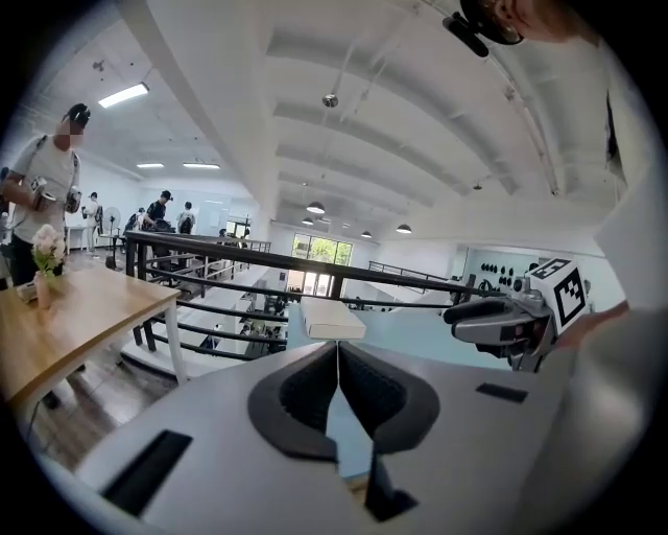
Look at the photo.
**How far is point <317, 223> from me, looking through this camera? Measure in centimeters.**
Maybe 617.5 cm.

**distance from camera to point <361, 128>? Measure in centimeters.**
261.7 cm.

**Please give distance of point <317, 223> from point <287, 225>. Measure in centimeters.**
Looks like 124.7 cm.

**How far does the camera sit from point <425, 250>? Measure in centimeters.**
527.3 cm, roughly.

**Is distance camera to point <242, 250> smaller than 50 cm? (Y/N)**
N

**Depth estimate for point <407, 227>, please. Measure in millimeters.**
Maybe 4691 mm.

